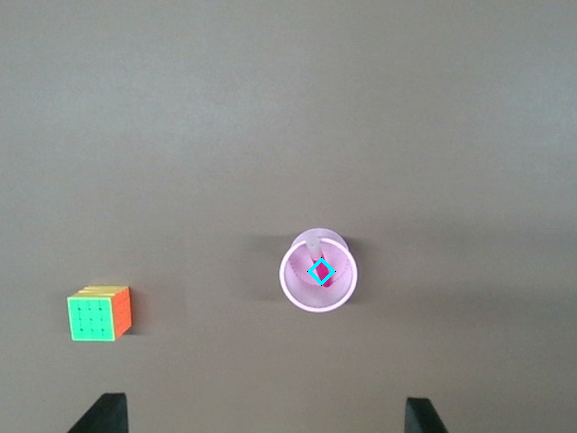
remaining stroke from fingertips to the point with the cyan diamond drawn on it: 17.2 in
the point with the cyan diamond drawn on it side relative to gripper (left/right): right
